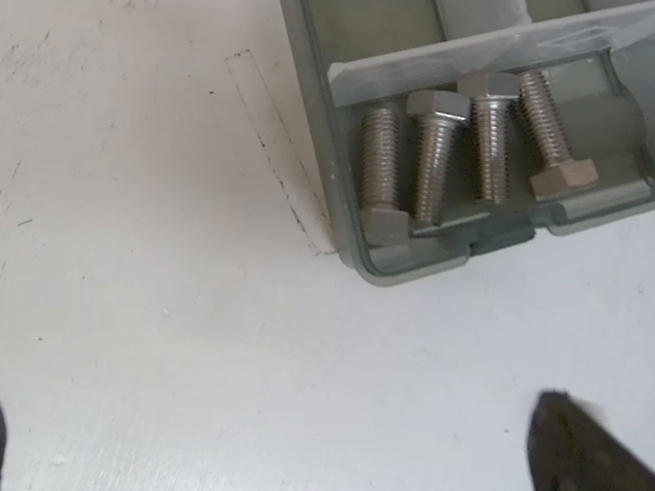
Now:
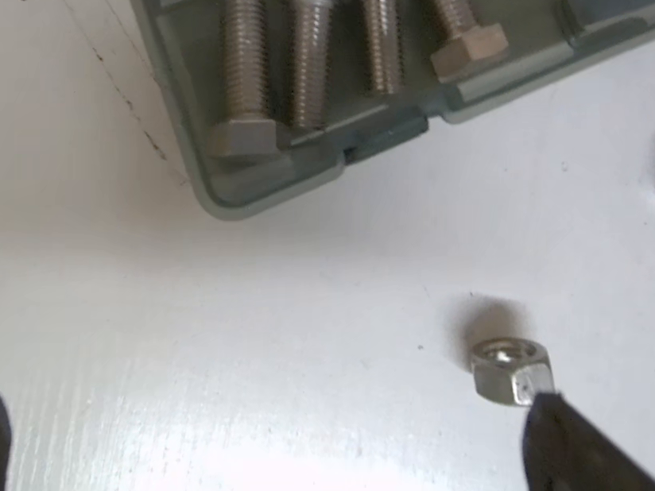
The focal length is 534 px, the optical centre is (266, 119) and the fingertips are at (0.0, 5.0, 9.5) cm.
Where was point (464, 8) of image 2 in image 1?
[560, 143]
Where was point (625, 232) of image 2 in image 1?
out of view
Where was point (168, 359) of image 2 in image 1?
[295, 404]
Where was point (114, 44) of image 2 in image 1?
[274, 135]
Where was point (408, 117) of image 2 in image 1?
[520, 226]
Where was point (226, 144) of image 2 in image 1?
[368, 226]
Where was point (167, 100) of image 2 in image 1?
[332, 186]
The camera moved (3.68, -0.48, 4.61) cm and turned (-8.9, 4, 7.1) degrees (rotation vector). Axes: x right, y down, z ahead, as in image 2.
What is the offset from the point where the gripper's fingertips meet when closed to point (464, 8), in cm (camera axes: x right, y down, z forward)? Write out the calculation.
Match in image 1: (560, 143)
Lens distortion: small
With the camera's turn undone = (560, 143) rotated by (8.9, -4, -7.1) degrees = (511, 27)
Parallax in x = 511 - 464 = 47 px
Pixels from centre = 511 - 266 = 245 px
Depth = (focal length * move right - pixels from centre * move ahead) / parallax = (534 * 3.68 - 245 * 4.61) / 47 = (1965.12 - 1129.45) / 47 = 835.67 / 47 = 17.8 cm
Right of the camera ~ 6.7 cm
Down from the camera ~ -3.5 cm
Offset = (right, down, depth) - fingertips = (6.7, -3.5, 17.8) - (0.0, 5.0, 9.5) = (6.7, -8.5, 8.3) cm
Between the fingers? no
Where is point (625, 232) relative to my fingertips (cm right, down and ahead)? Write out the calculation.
Match in image 1: out of view, so can't triangulate
Estimated depth ~ 19.7 cm
Right of the camera ~ 13.3 cm
Down from the camera ~ 3.9 cm
Offset = (right, down, depth) - fingertips = (13.3, 3.9, 19.7) - (0.0, 5.0, 9.5) = (13.3, -1.1, 10.2) cm
Between the fingers? no
